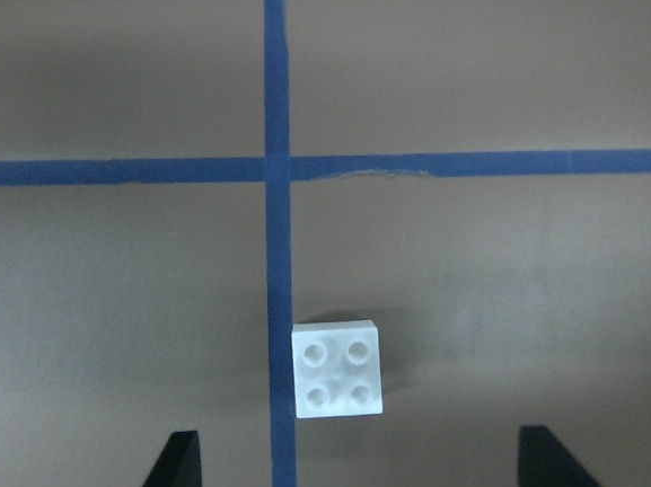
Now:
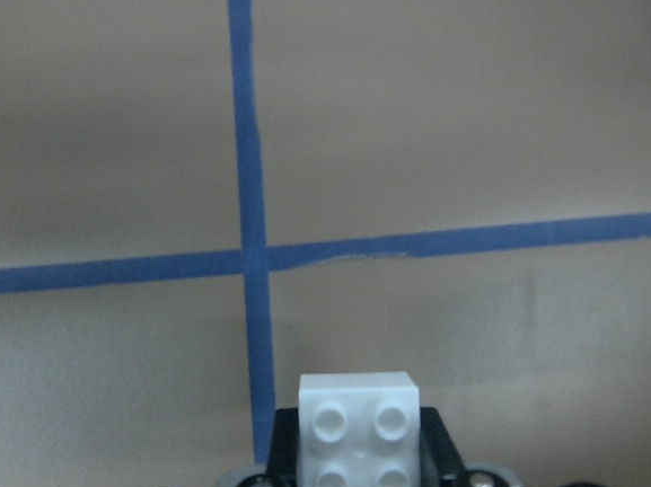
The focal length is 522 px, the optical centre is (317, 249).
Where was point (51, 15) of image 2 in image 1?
out of view
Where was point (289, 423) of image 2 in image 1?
on the gripper
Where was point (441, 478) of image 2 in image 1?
on the gripper
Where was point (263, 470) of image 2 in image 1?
on the gripper
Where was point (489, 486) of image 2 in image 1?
on the gripper
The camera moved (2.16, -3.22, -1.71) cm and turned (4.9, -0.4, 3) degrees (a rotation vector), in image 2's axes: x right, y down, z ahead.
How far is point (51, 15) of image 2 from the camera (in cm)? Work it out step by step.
In image 1: out of view, so can't triangulate
Depth ≈ 21.3 cm
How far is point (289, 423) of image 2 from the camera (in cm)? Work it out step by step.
In image 1: it moves with the camera, so can't triangulate
Depth ≈ 14.6 cm
